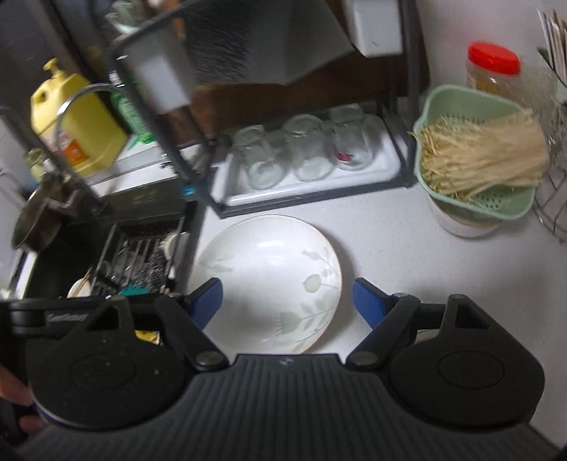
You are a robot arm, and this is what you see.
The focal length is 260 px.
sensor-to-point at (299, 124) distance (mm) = 346
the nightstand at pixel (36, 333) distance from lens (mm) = not visible
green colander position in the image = (478, 155)
